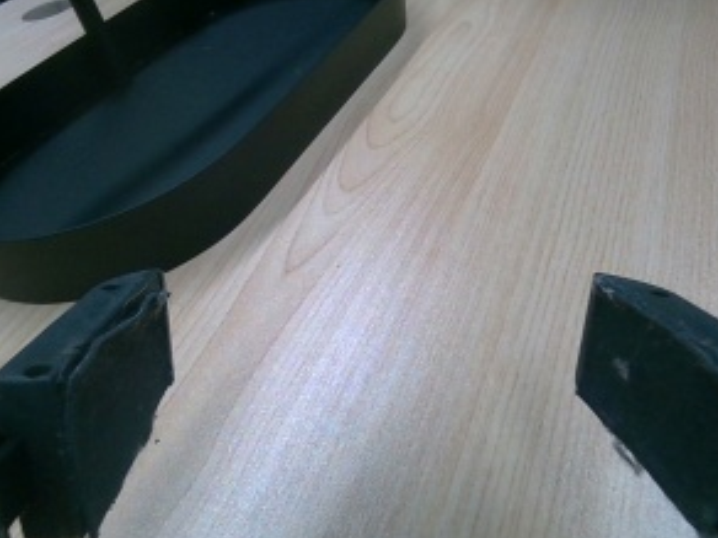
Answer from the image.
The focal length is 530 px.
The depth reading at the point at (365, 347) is 15.4 centimetres.
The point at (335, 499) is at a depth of 12.4 centimetres.
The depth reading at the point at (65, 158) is 25.2 centimetres.
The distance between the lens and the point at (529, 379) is 14.1 centimetres.
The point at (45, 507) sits 6.5 centimetres from the camera.
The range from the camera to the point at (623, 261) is 16.6 centimetres.
